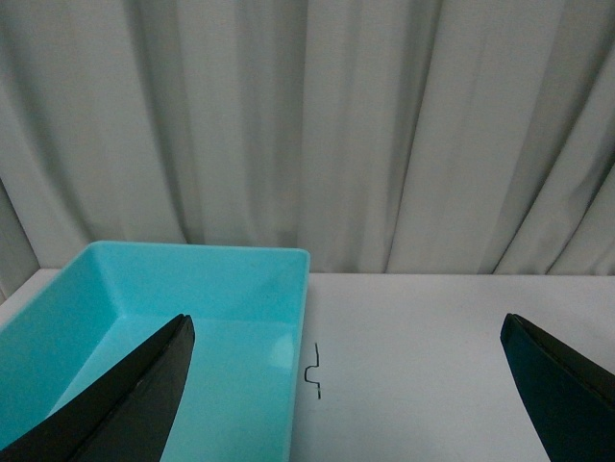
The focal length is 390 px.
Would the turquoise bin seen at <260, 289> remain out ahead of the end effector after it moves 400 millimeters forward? No.
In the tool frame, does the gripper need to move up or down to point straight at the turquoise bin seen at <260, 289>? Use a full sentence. In the gripper frame, pointing straight at the turquoise bin seen at <260, 289> requires the gripper to move down.
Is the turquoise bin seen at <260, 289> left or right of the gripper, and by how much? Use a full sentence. The left-right offset of the turquoise bin seen at <260, 289> with respect to the end effector is 0.06 meters left.
